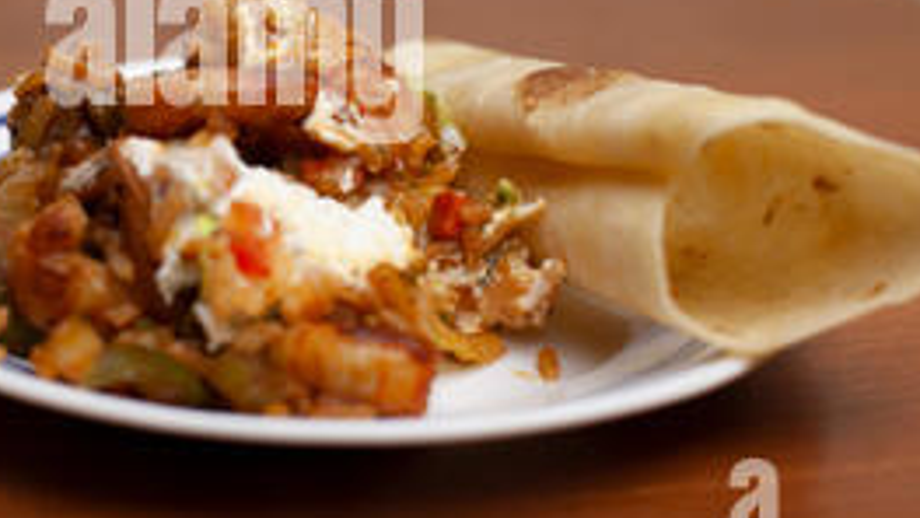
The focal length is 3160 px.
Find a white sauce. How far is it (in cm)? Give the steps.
Position in the image: (281, 201)
Endpoints: (120, 152), (414, 257)
Apparent size = √((414 − 120)² + (257 − 152)²) = 312 px
Actual size ≈ 7.9 cm
Depth = focal length × actual size ÷ apparent size = 3160 × 7.9 ÷ 312 = 80.0 cm
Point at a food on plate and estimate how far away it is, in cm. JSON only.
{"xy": [243, 229], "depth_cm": 78.3}
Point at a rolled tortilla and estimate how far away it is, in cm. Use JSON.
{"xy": [704, 197], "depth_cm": 84.6}
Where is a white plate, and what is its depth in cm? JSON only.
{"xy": [456, 400], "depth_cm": 80.3}
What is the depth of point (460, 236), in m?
0.859
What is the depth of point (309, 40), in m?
0.861
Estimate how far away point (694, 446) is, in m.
0.786
